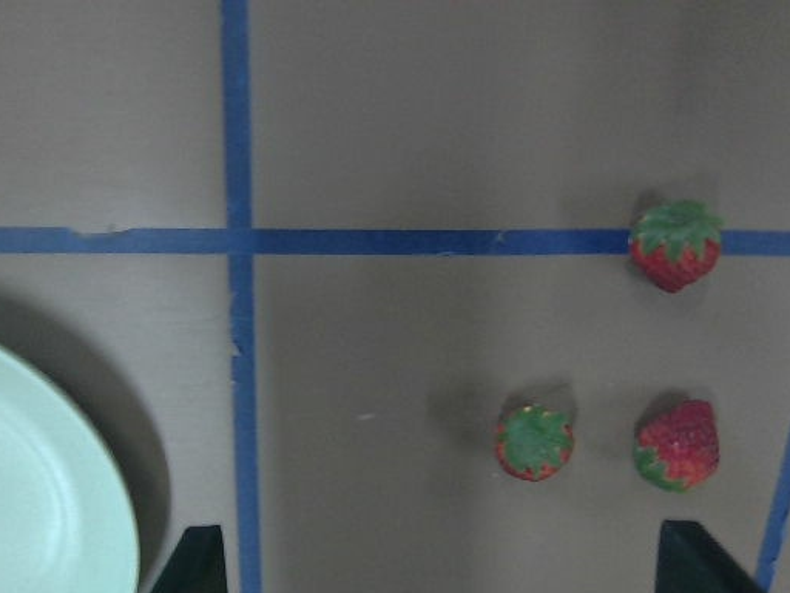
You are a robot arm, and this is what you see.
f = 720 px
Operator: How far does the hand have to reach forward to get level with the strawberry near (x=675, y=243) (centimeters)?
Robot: 11.2
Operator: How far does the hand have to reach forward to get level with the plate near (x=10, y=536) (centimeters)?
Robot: 13.3
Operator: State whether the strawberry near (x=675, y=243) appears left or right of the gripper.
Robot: right
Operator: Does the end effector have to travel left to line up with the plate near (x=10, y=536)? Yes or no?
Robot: Yes
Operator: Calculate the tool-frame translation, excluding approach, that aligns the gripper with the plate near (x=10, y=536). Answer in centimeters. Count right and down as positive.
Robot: [-17.5, 6.2]
